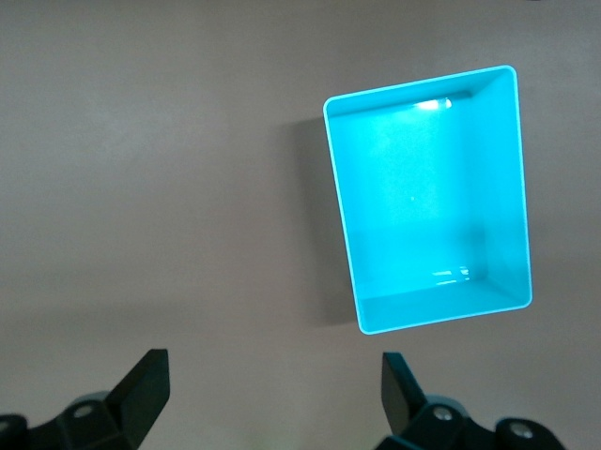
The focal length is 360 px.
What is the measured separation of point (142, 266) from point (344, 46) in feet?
1.530

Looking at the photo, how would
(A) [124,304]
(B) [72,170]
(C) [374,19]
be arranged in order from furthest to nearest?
(A) [124,304] → (B) [72,170] → (C) [374,19]

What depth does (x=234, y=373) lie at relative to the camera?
62.4cm

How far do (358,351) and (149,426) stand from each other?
526 mm

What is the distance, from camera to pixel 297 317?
60.6 centimetres

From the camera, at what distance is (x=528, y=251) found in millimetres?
491

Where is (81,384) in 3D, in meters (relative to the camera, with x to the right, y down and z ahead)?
(-0.386, 0.277, 0.627)

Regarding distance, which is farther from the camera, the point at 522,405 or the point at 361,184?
the point at 522,405

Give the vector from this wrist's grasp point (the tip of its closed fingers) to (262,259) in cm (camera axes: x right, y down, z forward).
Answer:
(-5.4, -0.7, 42.5)

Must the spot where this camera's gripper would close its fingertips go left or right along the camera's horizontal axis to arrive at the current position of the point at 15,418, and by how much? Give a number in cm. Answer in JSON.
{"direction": "left", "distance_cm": 7.4}

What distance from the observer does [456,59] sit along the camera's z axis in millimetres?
535

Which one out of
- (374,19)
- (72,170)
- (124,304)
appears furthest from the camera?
(124,304)

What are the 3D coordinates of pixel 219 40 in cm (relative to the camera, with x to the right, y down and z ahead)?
(-12.3, -27.4, 53.1)

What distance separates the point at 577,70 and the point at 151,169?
0.662 metres

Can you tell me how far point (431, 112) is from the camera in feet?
1.796

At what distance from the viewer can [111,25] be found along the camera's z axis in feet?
1.728

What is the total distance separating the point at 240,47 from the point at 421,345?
1.827 feet

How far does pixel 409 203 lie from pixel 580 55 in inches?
12.93

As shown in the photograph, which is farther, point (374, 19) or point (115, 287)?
point (115, 287)

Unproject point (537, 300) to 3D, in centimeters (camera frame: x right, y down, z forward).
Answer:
(39.2, 12.4, 60.1)

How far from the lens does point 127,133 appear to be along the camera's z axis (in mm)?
554

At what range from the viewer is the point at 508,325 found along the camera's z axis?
0.608 m

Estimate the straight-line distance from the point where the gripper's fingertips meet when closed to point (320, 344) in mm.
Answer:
474

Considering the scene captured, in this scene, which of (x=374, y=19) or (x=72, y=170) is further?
(x=72, y=170)

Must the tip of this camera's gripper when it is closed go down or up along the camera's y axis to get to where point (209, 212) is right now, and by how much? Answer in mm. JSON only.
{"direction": "up", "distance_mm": 82}

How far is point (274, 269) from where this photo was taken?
0.592 metres

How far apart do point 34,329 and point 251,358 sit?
1.214ft
